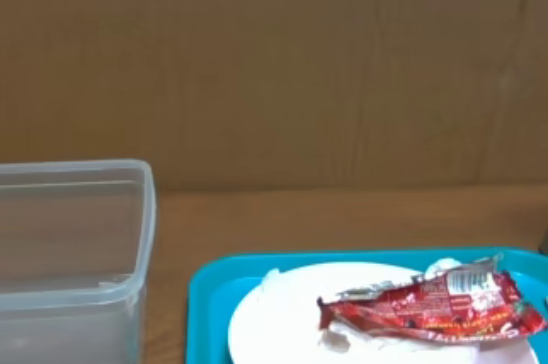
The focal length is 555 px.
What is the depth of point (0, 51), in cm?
54.8
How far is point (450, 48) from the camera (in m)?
0.545
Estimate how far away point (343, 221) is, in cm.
54.6
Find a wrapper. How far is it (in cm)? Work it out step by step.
Location: (421, 305)
Endpoints: (318, 326), (521, 295)
Apparent span = √((521 - 318)² + (326 - 295)²) = 205 px
Real span ≈ 13.4 cm
Depth = focal length · real span / apparent span = 555 · 13.4 / 205 = 36.3 cm
